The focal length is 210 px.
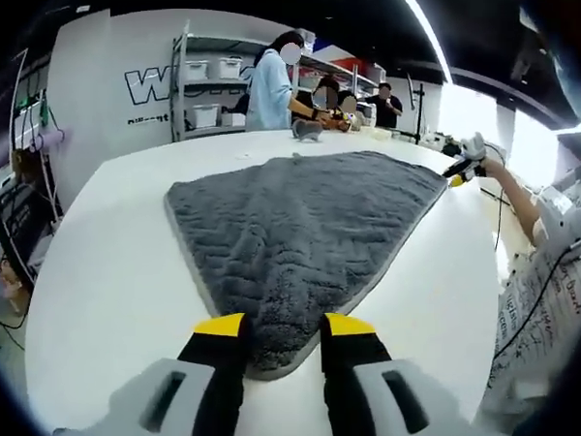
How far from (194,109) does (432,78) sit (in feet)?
18.817

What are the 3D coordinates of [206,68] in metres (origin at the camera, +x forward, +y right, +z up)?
(1.637, -0.908, 1.631)

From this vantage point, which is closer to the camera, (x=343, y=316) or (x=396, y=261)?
(x=343, y=316)

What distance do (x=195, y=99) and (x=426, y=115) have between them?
5.514 meters

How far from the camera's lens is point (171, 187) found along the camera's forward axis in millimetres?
302

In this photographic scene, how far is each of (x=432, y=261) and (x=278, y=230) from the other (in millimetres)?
174

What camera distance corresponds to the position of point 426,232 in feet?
0.778

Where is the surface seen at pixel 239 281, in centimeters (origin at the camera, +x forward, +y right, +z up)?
(13.7, -3.6, -4.5)

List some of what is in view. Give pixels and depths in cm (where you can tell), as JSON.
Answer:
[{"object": "white table", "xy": [112, 278]}, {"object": "grey towel", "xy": [297, 221], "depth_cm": 21.4}]

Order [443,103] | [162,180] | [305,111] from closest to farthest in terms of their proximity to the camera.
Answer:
[162,180]
[305,111]
[443,103]

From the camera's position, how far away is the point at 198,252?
0.554ft

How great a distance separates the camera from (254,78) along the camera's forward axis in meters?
1.144

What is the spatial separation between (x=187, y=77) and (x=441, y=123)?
225.30 inches

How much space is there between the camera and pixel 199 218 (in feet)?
0.720

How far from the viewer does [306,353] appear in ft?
0.331

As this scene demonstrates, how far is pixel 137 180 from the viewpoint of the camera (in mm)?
371

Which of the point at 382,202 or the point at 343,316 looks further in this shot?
the point at 382,202

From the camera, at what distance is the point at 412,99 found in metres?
1.569
